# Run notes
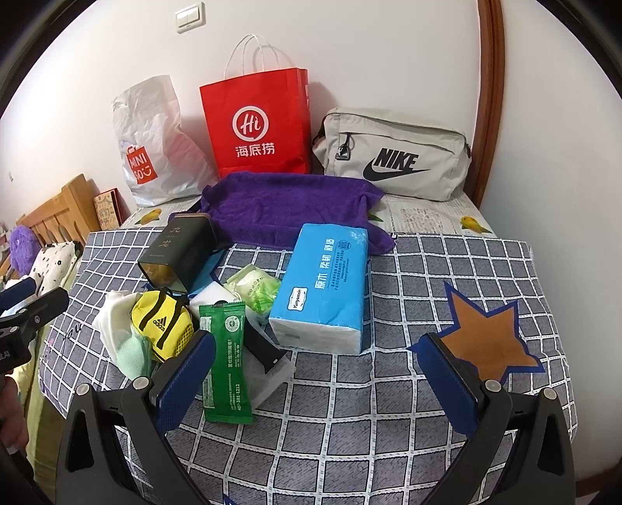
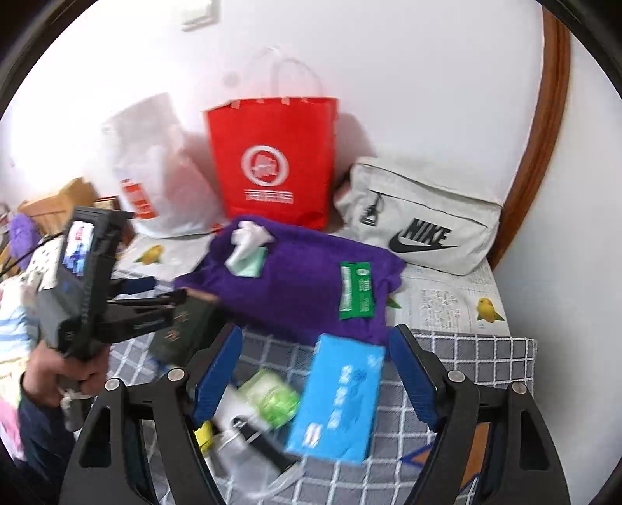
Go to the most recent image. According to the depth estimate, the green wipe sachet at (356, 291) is 40.5 cm from the camera.
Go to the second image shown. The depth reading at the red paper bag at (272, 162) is 40.0 cm.
